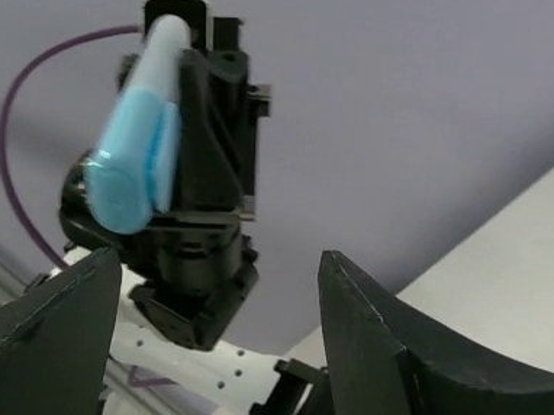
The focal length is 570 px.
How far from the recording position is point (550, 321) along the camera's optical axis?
1.854 ft

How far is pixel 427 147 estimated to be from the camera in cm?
76.4

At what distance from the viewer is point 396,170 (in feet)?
2.53

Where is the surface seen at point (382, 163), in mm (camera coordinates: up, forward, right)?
(59, 766, 138)

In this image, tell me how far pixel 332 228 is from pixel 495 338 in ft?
0.86

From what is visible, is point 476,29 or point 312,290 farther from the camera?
point 312,290

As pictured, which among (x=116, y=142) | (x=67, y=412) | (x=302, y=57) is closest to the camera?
(x=67, y=412)

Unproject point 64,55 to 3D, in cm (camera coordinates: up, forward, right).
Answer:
(18.5, 67.3, -26.0)

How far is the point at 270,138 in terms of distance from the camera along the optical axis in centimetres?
74.2

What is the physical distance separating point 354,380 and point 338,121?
660 millimetres

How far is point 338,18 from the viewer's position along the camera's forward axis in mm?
703

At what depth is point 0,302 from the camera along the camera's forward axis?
2.947ft

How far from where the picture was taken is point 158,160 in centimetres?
15.6

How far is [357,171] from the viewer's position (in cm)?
76.6

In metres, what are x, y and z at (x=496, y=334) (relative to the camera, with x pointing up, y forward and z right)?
(-0.130, 0.601, 0.224)

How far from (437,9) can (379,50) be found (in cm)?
8.6

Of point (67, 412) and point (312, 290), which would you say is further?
point (312, 290)

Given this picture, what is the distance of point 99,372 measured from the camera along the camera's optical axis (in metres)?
0.12

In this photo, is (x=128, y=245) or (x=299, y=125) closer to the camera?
(x=128, y=245)

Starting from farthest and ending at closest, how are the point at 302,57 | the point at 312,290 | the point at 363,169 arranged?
the point at 312,290 → the point at 363,169 → the point at 302,57

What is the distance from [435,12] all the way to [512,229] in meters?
0.28

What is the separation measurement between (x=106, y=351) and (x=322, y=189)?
64.9 cm

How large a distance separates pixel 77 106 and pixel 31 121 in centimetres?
6.3
